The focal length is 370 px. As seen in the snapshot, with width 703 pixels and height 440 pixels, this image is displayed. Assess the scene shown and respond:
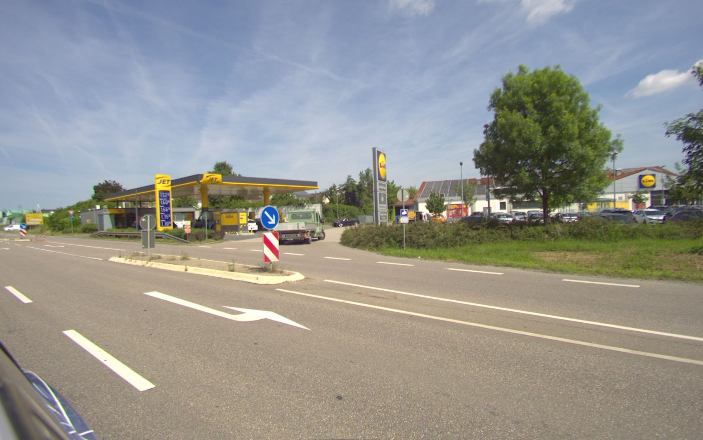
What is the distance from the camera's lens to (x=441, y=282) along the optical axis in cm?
897

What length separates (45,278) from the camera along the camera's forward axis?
1075cm

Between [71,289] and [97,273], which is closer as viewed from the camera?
[71,289]

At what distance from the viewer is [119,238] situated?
37.0m

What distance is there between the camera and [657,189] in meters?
54.6

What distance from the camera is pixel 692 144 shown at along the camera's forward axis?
661 inches

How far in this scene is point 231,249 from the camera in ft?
72.4

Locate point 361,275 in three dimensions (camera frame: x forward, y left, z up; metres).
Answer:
(10.21, -0.44, -1.55)

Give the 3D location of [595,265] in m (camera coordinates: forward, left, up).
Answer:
(11.91, -8.13, -1.47)

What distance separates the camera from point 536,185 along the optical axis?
15632 millimetres

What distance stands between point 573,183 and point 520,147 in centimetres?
319

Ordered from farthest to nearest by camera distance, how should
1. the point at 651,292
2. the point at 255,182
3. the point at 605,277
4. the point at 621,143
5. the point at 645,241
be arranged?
the point at 255,182
the point at 621,143
the point at 645,241
the point at 605,277
the point at 651,292

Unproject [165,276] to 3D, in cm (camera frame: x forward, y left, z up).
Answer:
(1064, 525, -162)

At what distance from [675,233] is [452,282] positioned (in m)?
11.9

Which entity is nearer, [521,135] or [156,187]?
[521,135]

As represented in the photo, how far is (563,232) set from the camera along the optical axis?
49.4 ft

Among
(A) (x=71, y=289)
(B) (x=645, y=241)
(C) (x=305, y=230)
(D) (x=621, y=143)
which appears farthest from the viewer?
(C) (x=305, y=230)

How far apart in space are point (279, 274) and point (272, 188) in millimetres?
33924

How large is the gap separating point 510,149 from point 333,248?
10.3 meters

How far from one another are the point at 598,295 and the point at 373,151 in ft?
58.7

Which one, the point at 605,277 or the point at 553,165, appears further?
the point at 553,165

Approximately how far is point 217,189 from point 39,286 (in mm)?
31652

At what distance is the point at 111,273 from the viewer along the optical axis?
11511mm
